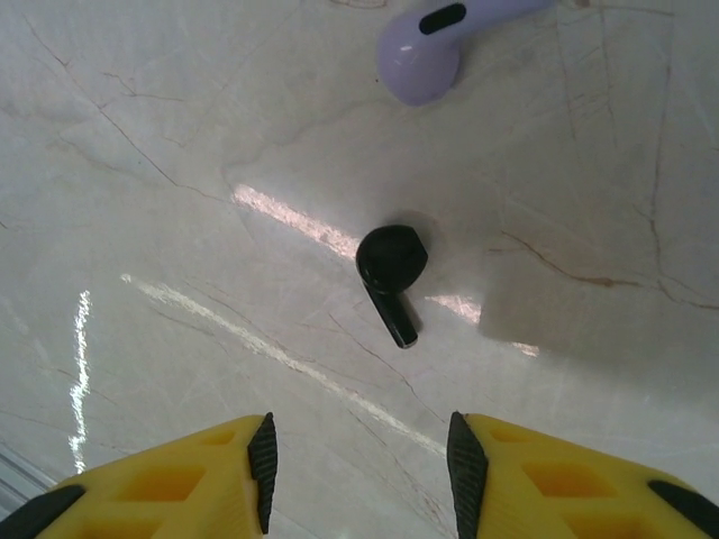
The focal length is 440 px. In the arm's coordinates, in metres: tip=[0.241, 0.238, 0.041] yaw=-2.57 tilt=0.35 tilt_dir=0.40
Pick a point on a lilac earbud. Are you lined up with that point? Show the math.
Lilac earbud: at (418, 49)
Spot straight below the gripper: (400, 355)
Error right in the image ≈ 0.005 m
Error up in the image ≈ 0.074 m
Image right, in the arm's axes = (cos(yaw), sin(yaw)) = (cos(-2.57), sin(-2.57)) = (-0.841, -0.541)
Image up, in the arm's axes = (-sin(yaw), cos(yaw)) = (0.541, -0.841)
Move = error right × image right + error up × image up = 0.005 × (-0.841, -0.541) + 0.074 × (0.541, -0.841) = (0.036, -0.065) m
New position = tip + move = (0.241, 0.238) + (0.036, -0.065) = (0.277, 0.173) m
Distance to move = √(0.036² + (-0.065)²) = 0.074 m
Lined up (within 0.02 m)? 0.074 ≥ 0.02, so no
